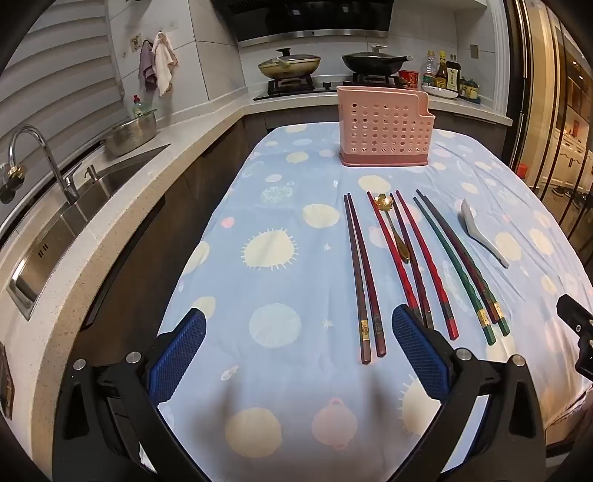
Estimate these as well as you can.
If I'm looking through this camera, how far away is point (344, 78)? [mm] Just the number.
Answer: 1117
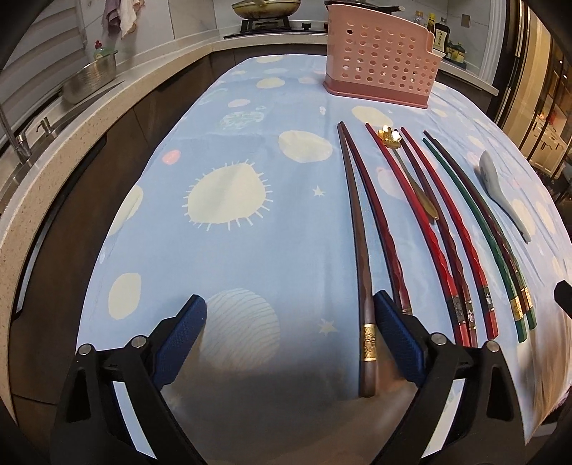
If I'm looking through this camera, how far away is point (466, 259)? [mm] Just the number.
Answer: 123
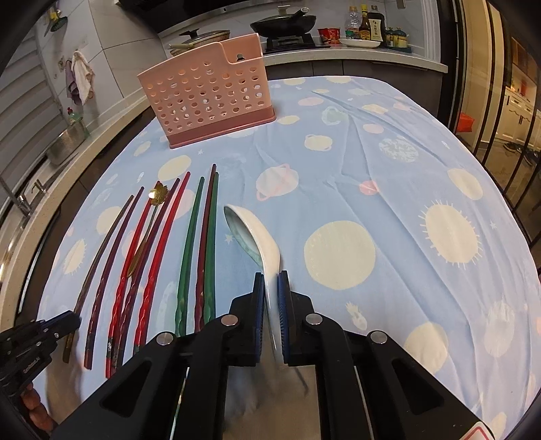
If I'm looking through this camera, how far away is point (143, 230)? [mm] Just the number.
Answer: 196
